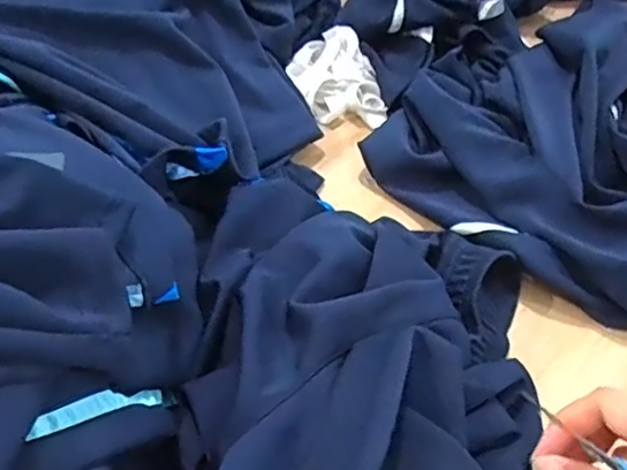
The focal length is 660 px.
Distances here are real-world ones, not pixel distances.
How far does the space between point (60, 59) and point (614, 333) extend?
467 millimetres

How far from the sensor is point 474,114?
585 millimetres

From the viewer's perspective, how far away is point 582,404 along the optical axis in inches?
11.78

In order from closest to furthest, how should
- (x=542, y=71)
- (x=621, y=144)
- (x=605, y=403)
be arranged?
(x=605, y=403) → (x=621, y=144) → (x=542, y=71)

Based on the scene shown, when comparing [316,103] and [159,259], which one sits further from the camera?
[316,103]

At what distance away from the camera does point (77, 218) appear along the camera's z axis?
35.2 centimetres

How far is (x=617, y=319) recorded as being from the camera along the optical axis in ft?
1.59

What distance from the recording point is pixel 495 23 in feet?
2.34

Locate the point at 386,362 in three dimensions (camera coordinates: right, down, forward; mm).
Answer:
(40, 69, 357)

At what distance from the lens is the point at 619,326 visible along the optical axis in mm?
486

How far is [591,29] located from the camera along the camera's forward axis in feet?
2.12

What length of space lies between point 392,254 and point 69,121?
0.824 ft

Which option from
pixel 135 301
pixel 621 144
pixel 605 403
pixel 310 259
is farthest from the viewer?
pixel 621 144

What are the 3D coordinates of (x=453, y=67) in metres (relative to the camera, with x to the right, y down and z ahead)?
(0.142, -0.170, 0.663)

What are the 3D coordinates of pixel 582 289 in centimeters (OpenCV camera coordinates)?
(20.2, 4.1, 48.8)

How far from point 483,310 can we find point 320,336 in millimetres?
139

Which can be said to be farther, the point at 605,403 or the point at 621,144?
the point at 621,144

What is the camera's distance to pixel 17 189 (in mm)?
328

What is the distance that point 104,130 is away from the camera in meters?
0.49

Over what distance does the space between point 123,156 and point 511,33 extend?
0.46 m

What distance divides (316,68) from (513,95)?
199mm

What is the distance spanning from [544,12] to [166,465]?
2.263 ft
